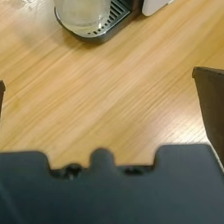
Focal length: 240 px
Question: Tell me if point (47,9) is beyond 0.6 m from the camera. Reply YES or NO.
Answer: NO

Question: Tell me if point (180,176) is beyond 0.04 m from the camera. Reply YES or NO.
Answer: YES

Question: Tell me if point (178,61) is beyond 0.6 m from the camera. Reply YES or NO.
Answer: NO

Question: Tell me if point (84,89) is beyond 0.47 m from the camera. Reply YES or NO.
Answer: NO

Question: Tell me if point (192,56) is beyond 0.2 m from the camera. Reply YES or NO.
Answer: YES

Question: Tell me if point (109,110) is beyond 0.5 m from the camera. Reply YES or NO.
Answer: NO

